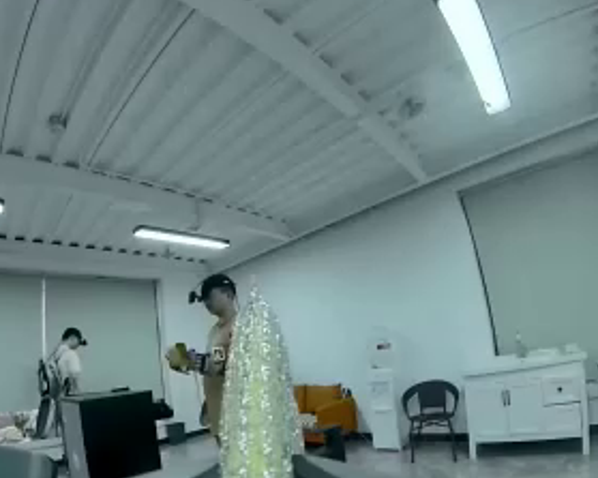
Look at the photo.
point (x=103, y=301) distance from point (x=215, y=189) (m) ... 2.58
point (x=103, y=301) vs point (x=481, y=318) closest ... point (x=481, y=318)
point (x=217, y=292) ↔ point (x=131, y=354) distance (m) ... 3.50
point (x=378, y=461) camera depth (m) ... 2.62
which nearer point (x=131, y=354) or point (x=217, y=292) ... point (x=217, y=292)
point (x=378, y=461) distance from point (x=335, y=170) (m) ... 3.00
